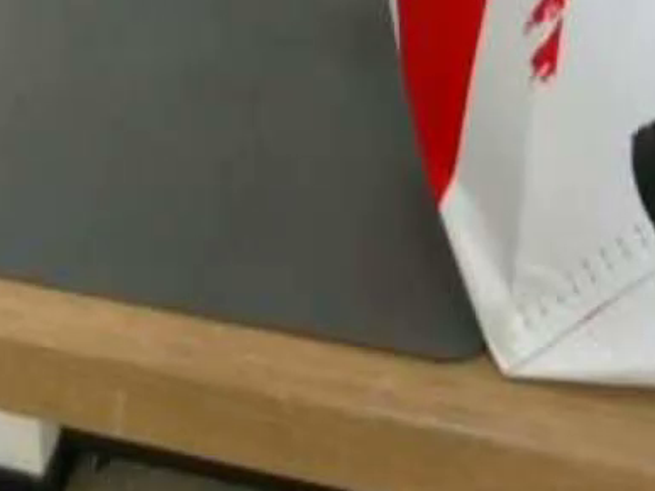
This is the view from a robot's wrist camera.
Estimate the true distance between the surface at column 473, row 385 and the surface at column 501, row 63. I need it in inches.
3
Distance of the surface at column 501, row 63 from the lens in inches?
9
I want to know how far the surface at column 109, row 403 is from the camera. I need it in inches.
10
